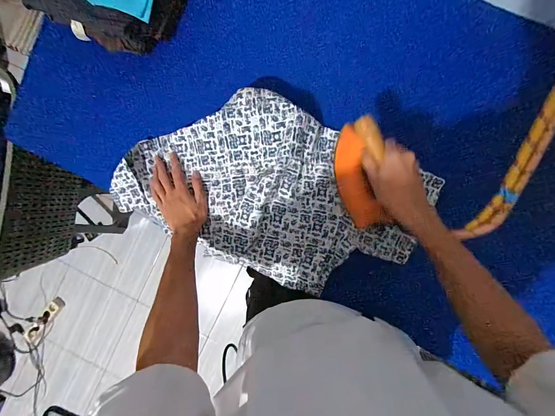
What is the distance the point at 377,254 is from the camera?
54.5 centimetres

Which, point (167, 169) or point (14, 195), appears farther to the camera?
point (14, 195)

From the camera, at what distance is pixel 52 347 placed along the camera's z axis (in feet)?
4.638

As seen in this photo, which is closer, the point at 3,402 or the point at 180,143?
the point at 180,143

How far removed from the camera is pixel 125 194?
56.7 cm

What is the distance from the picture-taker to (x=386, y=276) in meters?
0.535

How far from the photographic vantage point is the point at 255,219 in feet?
1.702

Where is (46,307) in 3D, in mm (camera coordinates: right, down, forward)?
(-1139, 490, 1367)

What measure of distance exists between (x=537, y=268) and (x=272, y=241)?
2.026 feet

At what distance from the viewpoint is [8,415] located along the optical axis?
4.774 ft

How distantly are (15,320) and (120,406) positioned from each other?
166.4 cm

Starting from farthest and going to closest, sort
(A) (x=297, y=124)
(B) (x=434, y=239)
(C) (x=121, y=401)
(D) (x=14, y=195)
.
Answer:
(D) (x=14, y=195) > (A) (x=297, y=124) > (B) (x=434, y=239) > (C) (x=121, y=401)

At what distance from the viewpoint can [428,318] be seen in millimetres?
502

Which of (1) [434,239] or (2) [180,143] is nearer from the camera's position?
(1) [434,239]

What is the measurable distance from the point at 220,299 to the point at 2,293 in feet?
3.718

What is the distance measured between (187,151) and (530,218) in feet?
2.563

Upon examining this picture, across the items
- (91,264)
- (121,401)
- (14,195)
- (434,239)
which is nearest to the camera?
(121,401)

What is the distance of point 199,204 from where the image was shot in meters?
0.547

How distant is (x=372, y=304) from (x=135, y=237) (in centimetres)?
125.0

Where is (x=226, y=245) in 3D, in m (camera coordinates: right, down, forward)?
(-0.102, 0.075, 0.554)

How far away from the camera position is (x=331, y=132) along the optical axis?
0.547m

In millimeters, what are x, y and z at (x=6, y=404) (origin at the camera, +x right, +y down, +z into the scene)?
(-1432, 1041, 1466)

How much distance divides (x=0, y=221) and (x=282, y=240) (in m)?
0.669
